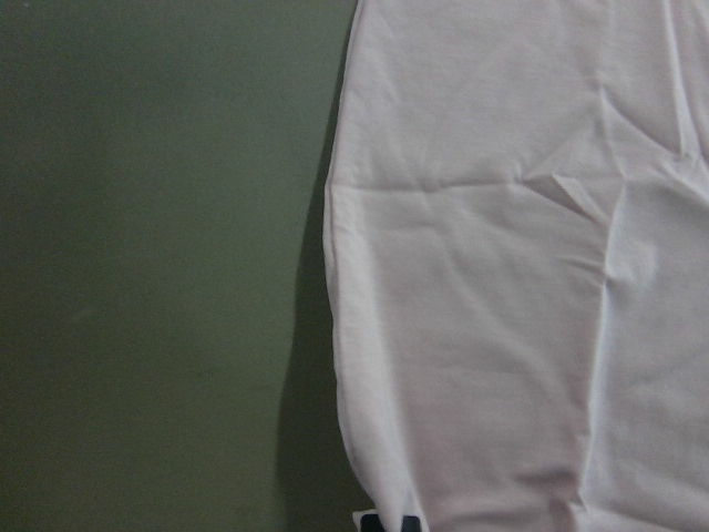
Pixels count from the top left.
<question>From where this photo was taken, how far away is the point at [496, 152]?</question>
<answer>185 mm</answer>
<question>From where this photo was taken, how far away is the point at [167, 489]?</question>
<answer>165 mm</answer>
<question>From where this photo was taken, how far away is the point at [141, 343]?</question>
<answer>167 mm</answer>
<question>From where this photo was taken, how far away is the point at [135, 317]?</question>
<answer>168 mm</answer>
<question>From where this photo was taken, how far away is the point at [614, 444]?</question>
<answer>181 mm</answer>
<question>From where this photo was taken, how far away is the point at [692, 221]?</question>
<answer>191 mm</answer>
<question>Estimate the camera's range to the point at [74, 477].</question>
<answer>162 mm</answer>
